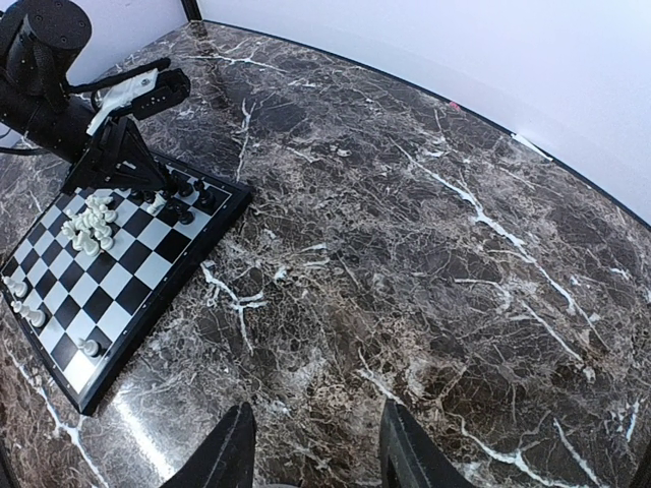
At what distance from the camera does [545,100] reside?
0.340m

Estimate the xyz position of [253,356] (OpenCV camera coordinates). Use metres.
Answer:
(-0.052, 0.094, 0.280)

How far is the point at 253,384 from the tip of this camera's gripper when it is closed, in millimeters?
192

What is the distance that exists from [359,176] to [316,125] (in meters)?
0.105

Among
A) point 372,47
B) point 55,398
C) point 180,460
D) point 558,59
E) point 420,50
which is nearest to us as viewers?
point 180,460

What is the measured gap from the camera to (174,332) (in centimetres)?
29.8

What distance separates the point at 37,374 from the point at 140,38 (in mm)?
803

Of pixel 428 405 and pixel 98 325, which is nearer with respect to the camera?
pixel 428 405

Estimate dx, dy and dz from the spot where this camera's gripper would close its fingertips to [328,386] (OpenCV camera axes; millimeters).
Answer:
(9, 60, 167)

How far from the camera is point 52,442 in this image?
0.792 ft

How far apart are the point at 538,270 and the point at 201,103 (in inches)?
19.75

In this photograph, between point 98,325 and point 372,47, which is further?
point 372,47

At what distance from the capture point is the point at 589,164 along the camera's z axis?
34.4 centimetres

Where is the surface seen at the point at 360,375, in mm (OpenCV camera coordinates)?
(35, 104, 263)

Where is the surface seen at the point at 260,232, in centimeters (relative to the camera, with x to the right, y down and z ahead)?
(-5.5, -1.2, 34.6)

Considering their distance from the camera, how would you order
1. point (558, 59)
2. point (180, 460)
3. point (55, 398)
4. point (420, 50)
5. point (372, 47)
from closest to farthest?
point (180, 460) → point (55, 398) → point (558, 59) → point (420, 50) → point (372, 47)

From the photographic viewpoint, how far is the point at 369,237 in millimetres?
329

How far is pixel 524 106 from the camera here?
370 millimetres

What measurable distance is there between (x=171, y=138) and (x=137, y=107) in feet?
0.683

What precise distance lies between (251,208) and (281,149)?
0.091 metres

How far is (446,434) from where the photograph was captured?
8.98 inches

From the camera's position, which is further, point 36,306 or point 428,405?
point 36,306

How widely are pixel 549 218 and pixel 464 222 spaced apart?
10.4 cm

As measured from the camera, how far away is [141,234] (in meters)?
0.342

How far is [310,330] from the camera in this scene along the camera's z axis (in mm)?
287

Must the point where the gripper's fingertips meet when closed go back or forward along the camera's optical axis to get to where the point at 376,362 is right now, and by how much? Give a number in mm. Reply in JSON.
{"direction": "forward", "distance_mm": 173}

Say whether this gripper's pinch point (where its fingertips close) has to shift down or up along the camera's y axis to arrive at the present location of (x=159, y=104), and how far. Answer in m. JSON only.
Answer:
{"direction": "up", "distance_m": 0.171}
